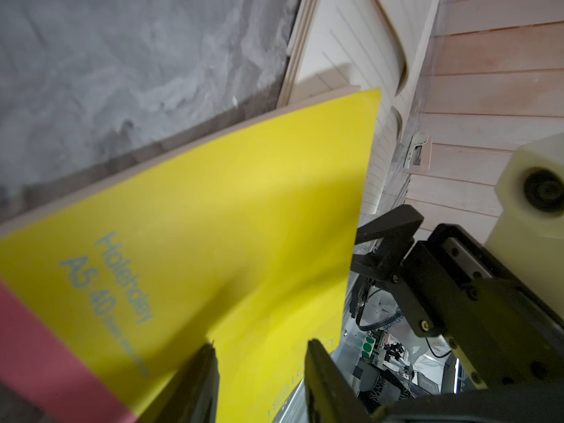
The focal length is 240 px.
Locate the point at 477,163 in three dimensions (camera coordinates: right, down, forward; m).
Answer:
(0.433, -0.099, 0.573)

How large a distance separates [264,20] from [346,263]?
5.77 inches

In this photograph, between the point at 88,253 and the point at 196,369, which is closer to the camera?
the point at 88,253

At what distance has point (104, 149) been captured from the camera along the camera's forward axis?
0.159 feet

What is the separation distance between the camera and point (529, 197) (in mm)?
120

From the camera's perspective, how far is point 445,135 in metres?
0.58

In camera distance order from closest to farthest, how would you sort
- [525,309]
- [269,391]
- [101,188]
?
[101,188]
[525,309]
[269,391]

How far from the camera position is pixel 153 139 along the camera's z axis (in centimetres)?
5.7

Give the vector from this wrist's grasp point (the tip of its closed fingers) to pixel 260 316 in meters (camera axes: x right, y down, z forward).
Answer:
(-0.003, -0.003, 0.025)

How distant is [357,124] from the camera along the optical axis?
12.5 cm

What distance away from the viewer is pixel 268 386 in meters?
0.16

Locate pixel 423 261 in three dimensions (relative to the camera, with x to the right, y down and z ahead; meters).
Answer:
(0.111, 0.037, 0.197)

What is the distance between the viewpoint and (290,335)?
0.511 feet

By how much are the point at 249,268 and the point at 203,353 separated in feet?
0.11

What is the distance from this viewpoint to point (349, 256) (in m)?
0.18

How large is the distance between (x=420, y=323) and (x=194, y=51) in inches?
8.52

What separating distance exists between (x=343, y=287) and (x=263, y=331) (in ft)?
0.28

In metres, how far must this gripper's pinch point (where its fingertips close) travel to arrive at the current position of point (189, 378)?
0.03

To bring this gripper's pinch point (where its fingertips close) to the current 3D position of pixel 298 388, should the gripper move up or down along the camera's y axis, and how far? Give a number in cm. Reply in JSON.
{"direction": "down", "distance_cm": 11.1}

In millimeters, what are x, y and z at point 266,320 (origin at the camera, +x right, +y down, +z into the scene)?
(-9, 54, 124)

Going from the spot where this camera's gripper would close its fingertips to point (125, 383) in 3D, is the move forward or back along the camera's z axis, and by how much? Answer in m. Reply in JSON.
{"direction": "back", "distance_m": 0.028}

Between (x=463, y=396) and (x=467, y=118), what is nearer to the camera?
(x=463, y=396)

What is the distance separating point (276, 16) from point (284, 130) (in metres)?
0.04

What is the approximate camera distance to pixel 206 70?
2.57 inches

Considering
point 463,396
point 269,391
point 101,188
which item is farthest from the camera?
point 269,391

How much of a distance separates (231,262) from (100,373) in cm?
4.7

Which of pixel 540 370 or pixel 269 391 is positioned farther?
pixel 269 391
